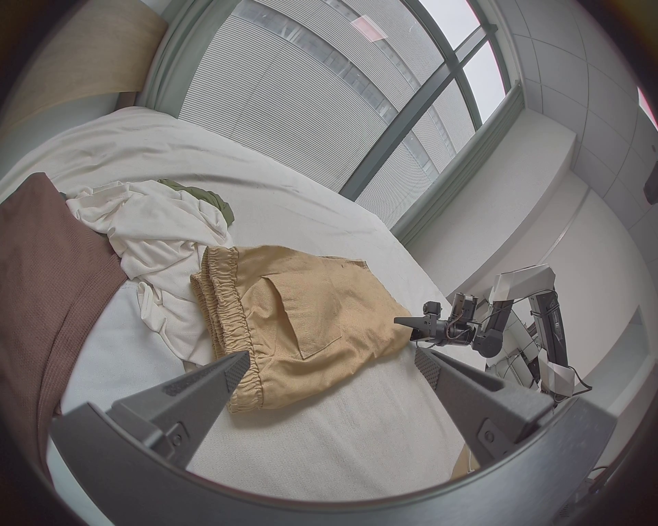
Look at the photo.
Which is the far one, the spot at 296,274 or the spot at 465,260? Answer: the spot at 465,260
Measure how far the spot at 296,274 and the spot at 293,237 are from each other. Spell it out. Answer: eighteen centimetres
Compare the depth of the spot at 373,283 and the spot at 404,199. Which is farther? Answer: the spot at 404,199
